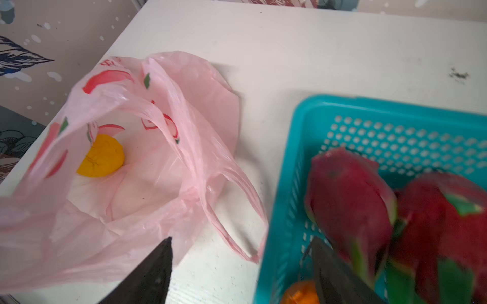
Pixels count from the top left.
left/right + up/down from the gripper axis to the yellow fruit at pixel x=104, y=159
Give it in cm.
Left by 22.6 centimetres, down by 5.4 centimetres.

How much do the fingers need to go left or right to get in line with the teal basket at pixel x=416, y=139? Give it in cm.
Right by 19.6 centimetres.

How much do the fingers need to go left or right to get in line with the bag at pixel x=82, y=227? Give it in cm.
Left by 17.1 centimetres.

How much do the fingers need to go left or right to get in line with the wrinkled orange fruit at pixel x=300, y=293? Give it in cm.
Right by 5.9 centimetres.

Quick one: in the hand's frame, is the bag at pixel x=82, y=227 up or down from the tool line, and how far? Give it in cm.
Down by 6.5 centimetres.

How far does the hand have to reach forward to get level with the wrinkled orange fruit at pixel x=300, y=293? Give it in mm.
Around 29 millimetres.

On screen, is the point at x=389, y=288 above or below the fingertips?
Below.

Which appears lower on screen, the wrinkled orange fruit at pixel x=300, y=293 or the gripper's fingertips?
The wrinkled orange fruit at pixel x=300, y=293.

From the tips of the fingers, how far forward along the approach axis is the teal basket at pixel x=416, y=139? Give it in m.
Around 0.110 metres.

